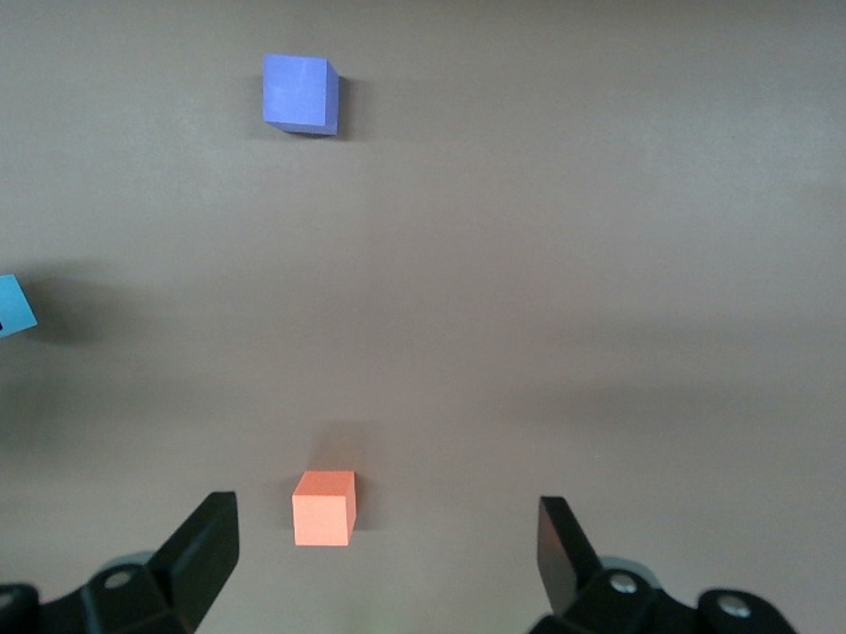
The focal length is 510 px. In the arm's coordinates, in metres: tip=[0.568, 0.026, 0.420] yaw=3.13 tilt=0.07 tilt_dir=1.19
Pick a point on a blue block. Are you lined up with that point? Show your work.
Blue block: at (300, 85)
Spot straight below the gripper: (422, 304)
Offset right in the image: about -0.112 m
Offset up in the image: about 0.220 m
Image right, in the arm's axes = (cos(yaw), sin(yaw)) = (cos(3.13), sin(3.13)) = (-1.000, 0.012)
Image up, in the arm's axes = (-sin(yaw), cos(yaw)) = (-0.012, -1.000)
Move = offset right * image right + offset up * image up = -0.112 * (-1.000, 0.012) + 0.220 * (-0.012, -1.000) = (0.109, -0.221) m
New position = tip + move = (0.568, 0.026) + (0.109, -0.221) = (0.677, -0.195) m
Length of the move = sqrt(0.109^2 + (-0.221)^2) = 0.246 m
Lined up (within 0.02 m)? 0.246 >= 0.02, so no
